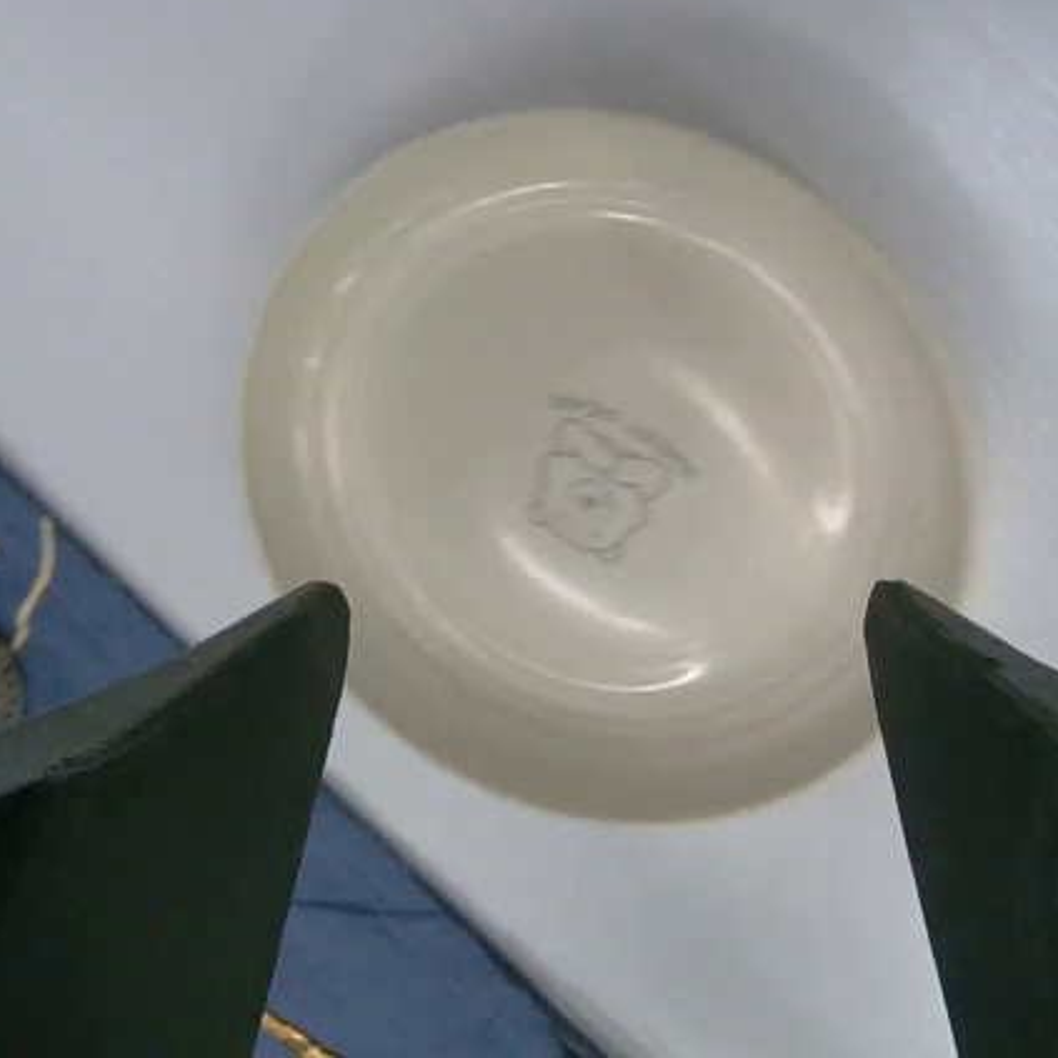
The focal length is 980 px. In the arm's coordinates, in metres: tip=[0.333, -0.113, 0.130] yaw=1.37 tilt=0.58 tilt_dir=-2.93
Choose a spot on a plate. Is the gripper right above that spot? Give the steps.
Plate: pixel (604, 418)
Where the gripper would land: (724, 393)
Gap right in the image ≈ -0.034 m
Gap up in the image ≈ -0.010 m
Image right, in the arm's axes = (cos(yaw), sin(yaw)) = (cos(1.37), sin(1.37)) = (0.199, 0.980)
Image up, in the arm's axes = (-sin(yaw), cos(yaw)) = (-0.980, 0.199)
Move = gap right × image right + gap up × image up = -0.034 × (0.199, 0.980) + (-0.010) × (-0.980, 0.199) = (0.003, -0.035) m
Goal = tip + move = (0.333, -0.113) + (0.003, -0.035) = (0.336, -0.148) m
Length of the move = √(0.003² + (-0.035)²) = 0.035 m
Lined up (within 0.02 m)? 0.035 ≥ 0.02, so no
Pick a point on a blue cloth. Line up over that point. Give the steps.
Blue cloth: pixel (386, 976)
Where the gripper would land: (724, 393)
Gap right in the image ≈ -0.118 m
Gap up in the image ≈ -0.237 m
Image right, in the arm's axes = (cos(yaw), sin(yaw)) = (cos(1.37), sin(1.37)) = (0.199, 0.980)
Image up, in the arm's axes = (-sin(yaw), cos(yaw)) = (-0.980, 0.199)
Move = gap right × image right + gap up × image up = -0.118 × (0.199, 0.980) + (-0.237) × (-0.980, 0.199) = (0.209, -0.163) m
Goal = tip + move = (0.333, -0.113) + (0.209, -0.163) = (0.542, -0.276) m
Length of the move = √(0.209² + (-0.163)²) = 0.265 m
Lined up before moving (within 0.02 m)? 0.265 ≥ 0.02, so no
